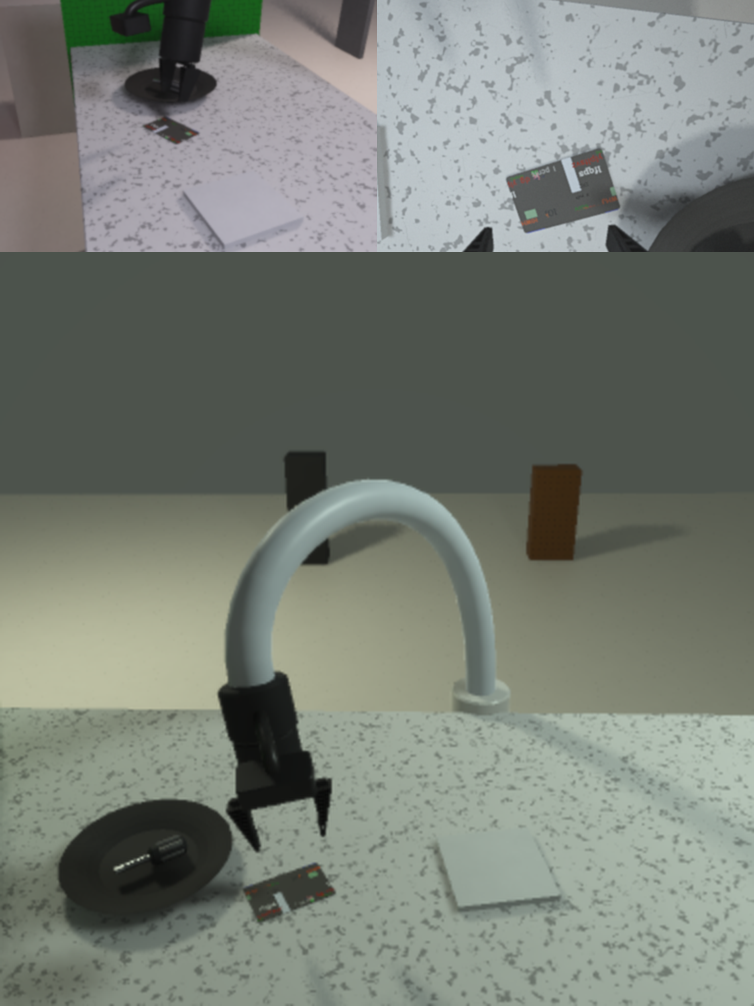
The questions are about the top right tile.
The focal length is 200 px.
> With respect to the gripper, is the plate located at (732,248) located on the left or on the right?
right
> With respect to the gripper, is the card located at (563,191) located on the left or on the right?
right
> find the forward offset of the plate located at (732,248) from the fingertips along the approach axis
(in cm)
2.7cm
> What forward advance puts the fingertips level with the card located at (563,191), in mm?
59mm
